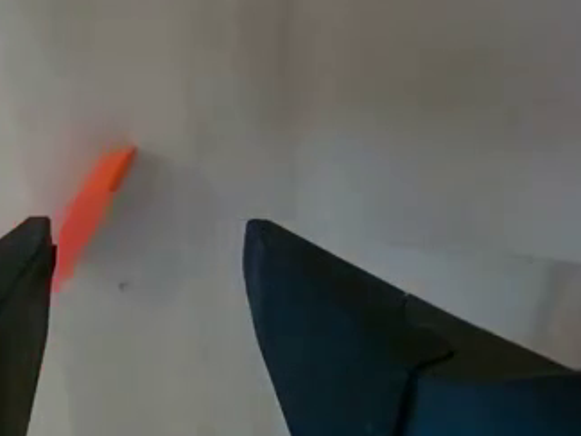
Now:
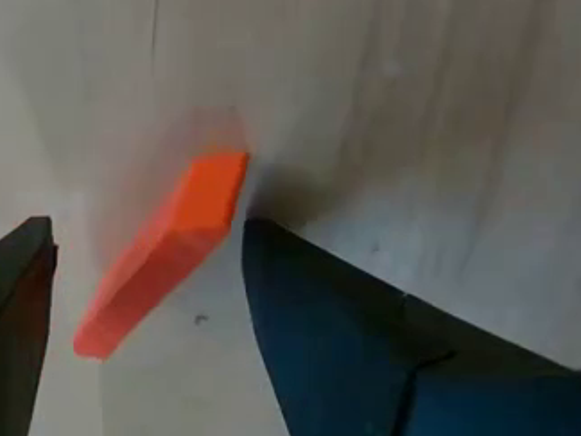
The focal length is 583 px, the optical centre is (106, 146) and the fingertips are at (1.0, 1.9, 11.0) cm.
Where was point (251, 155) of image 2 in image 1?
[136, 148]
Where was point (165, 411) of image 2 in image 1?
[108, 376]
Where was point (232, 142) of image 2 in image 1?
[123, 140]
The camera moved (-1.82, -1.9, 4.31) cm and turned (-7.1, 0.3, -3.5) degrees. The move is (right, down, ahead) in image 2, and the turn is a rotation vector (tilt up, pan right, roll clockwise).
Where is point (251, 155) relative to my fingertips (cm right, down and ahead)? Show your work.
In image 1: (136, 148)
Lens distortion: small
Without the rotation = (136, 148) rotated by (7.1, -0.3, 3.5) degrees = (135, 77)
Parallax in x = 135 − 251 = -116 px
Pixels from centre = 135 − 106 = 29 px
Depth = (focal length × move right − pixels from centre × move ahead) / parallax = (583 × (-1.82) − 29 × 4.31) / (-116) = (-1061.06 − 124.99) / (-116) = -1186.05 / (-116) = 10.2 cm
Right of the camera = (x − centre x) × depth / focal length = (251 − 106) × 10.2 / 583 = 2.5 cm
Down from the camera = (y − centre y) × depth / focal length = (155 − 146) × 10.2 / 583 = 0.2 cm
Offset = (right, down, depth) − fingertips = (2.5, 0.2, 10.2) − (1.0, 1.9, 11.0) = (1.5, -1.7, -0.8) cm
Between the fingers? no
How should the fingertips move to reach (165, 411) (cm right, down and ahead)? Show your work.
In image 1: (108, 376)
Lens distortion: small
Without the rotation = (108, 376) rotated by (7.1, -0.3, 3.5) degrees = (94, 296)
Parallax in y = 296 − 411 = -115 px
Pixels from centre = 296 − 146 = 150 px
Depth = (focal length × move down − pixels from centre × move ahead) / parallax = (583 × (-1.9) − 150 × 4.31) / (-115) = (-1107.7 − 646.5) / (-115) = -1754.2 / (-115) = 15.3 cm
Right of the camera = (x − centre x) × depth / focal length = (165 − 106) × 15.3 / 583 = 1.5 cm
Down from the camera = (y − centre y) × depth / focal length = (411 − 146) × 15.3 / 583 = 7.0 cm
Offset = (right, down, depth) − fingertips = (1.5, 7.0, 15.3) − (1.0, 1.9, 11.0) = (0.5, 5.1, 4.3) cm
Between the fingers? no
